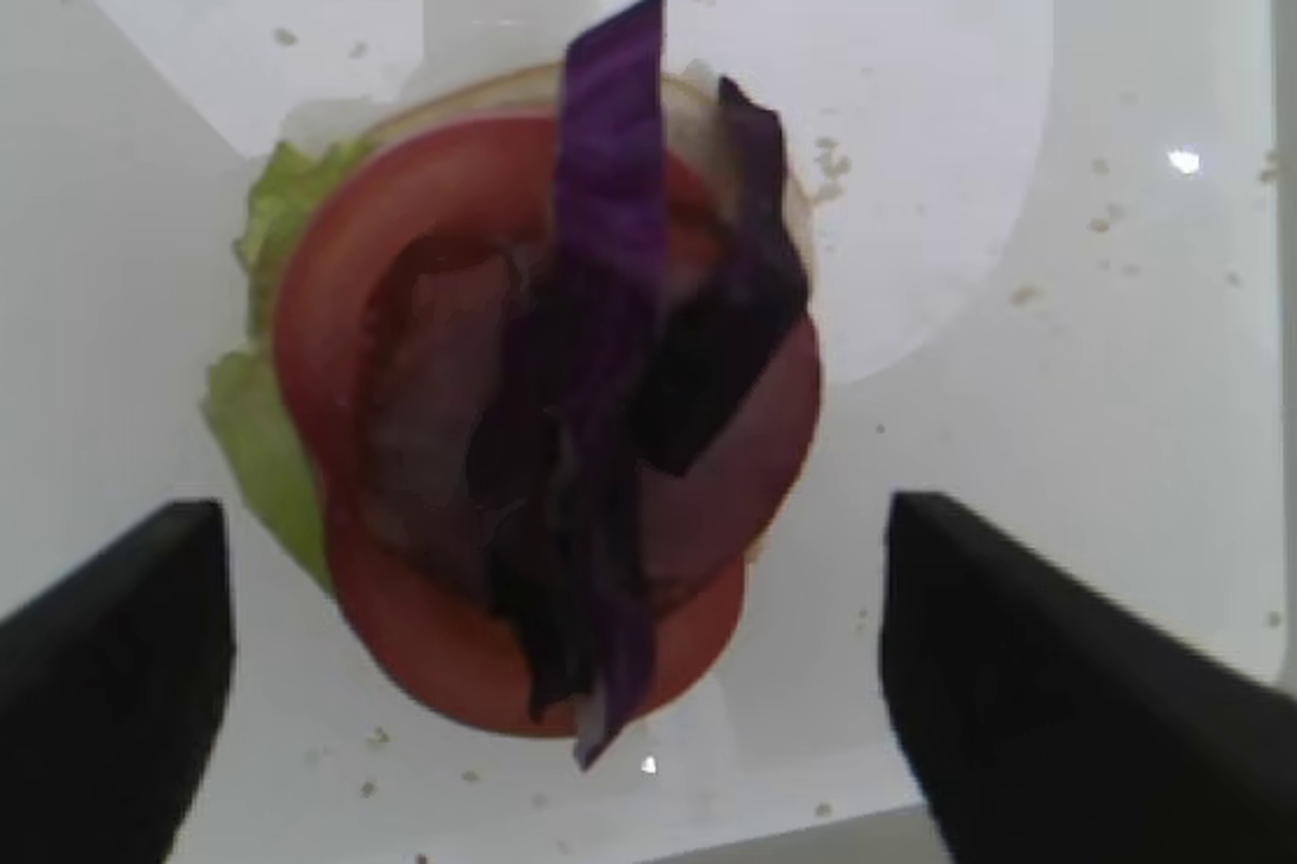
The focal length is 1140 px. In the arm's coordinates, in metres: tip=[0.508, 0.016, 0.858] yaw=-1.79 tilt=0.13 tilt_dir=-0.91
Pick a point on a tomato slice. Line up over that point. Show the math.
Tomato slice: pixel (417, 275)
Going straight down, the gripper lands at: (549, 526)
Gap right in the picture ≈ -0.015 m
Gap up in the picture ≈ 0.025 m
Picture right, in the arm's axes = (cos(yaw), sin(yaw)) = (cos(-1.79), sin(-1.79)) = (-0.217, -0.976)
Picture up, in the arm's axes = (-sin(yaw), cos(yaw)) = (0.976, -0.217)
Move = gap right * picture right + gap up * picture up = -0.015 * (-0.217, -0.976) + 0.025 * (0.976, -0.217) = (0.028, 0.009) m
New position = tip + move = (0.508, 0.016) + (0.028, 0.009) = (0.536, 0.025) m
Distance to move = sqrt(0.028^2 + 0.009^2) = 0.029 m
Lined up to begin with (within 0.02 m)? 0.029 >= 0.02, so no
